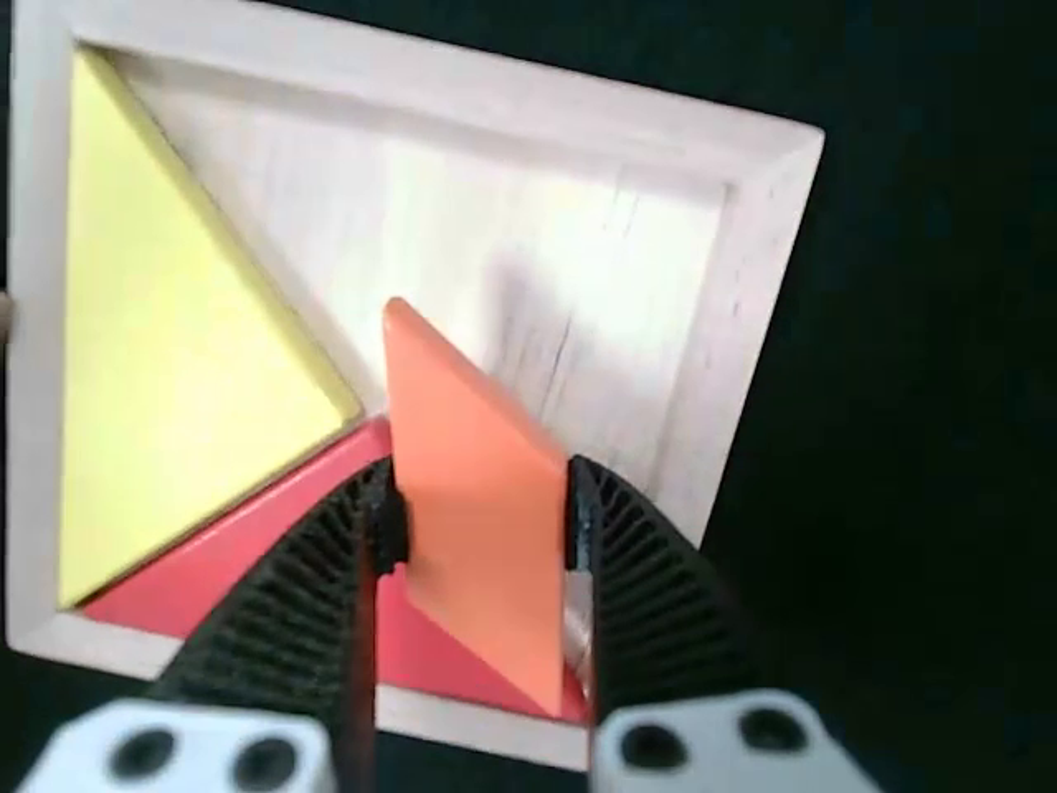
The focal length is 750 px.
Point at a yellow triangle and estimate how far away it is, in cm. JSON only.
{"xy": [200, 389], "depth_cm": 13.2}
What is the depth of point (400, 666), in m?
0.145
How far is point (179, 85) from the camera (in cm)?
12.0
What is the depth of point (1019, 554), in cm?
13.9
